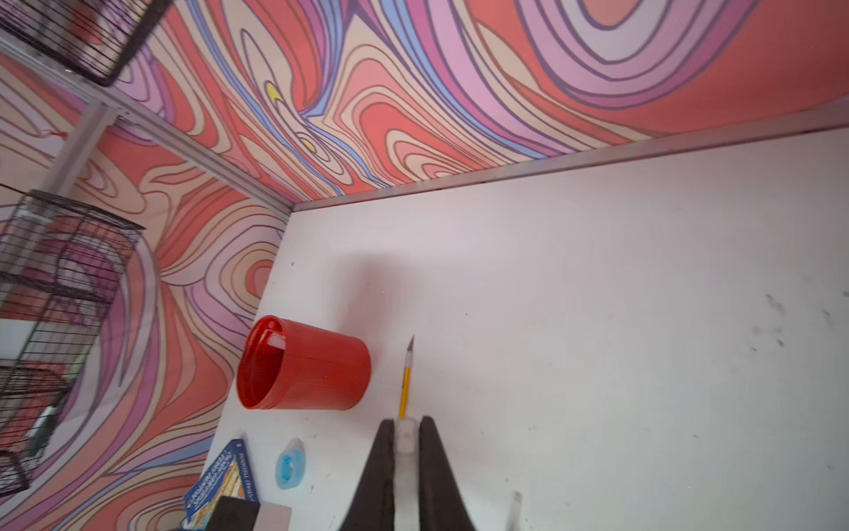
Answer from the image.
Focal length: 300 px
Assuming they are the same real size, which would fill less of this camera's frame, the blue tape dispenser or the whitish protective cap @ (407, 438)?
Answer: the blue tape dispenser
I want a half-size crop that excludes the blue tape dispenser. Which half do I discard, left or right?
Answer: left
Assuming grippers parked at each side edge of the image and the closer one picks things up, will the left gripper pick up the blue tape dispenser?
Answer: yes
